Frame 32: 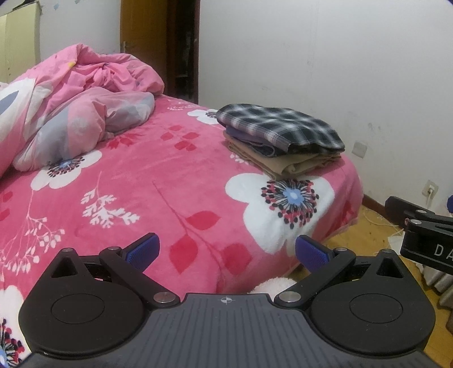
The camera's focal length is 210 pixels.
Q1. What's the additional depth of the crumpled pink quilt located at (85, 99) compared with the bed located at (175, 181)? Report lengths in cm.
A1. 7.1 centimeters.

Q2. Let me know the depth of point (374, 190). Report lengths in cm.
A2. 109.0 centimeters.

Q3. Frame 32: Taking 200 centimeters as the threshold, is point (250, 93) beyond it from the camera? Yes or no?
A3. No.

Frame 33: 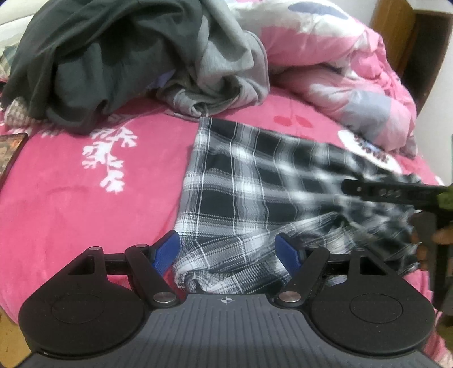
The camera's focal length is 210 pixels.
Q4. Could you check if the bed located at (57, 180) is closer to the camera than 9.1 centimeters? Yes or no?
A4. No.

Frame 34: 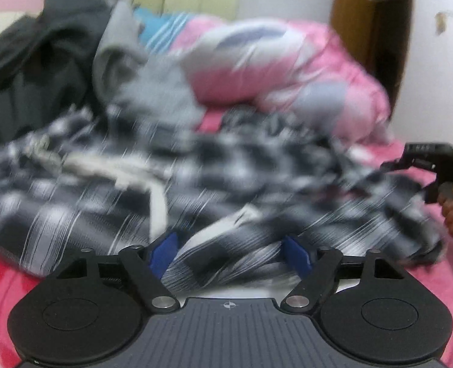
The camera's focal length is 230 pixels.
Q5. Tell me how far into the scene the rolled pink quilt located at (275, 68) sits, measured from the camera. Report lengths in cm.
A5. 50.2 centimeters.

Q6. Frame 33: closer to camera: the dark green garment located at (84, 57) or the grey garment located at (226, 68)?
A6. The dark green garment.

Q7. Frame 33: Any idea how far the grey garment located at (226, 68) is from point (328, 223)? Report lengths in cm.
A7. 25.2 centimeters.

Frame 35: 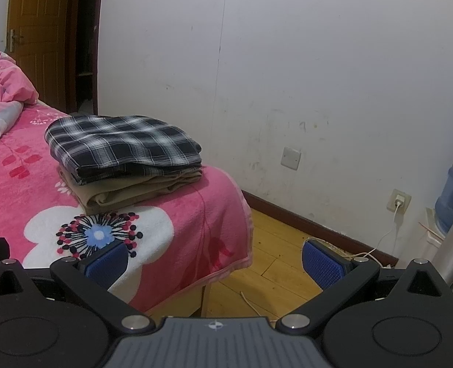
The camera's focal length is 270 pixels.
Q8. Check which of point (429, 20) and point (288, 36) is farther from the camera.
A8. Point (288, 36).

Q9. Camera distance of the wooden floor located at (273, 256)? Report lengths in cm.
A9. 111.1 centimeters.

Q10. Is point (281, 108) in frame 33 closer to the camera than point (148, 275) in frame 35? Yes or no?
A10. No.

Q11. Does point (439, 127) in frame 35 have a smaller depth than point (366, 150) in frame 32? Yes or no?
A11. Yes.

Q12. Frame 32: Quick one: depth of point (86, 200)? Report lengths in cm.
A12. 36.0 centimeters.

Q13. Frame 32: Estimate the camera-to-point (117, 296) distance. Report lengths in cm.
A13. 5.8 centimeters.

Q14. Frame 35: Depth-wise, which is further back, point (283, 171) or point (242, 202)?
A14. Point (283, 171).

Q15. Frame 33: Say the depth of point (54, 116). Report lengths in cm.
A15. 19.5 centimeters.

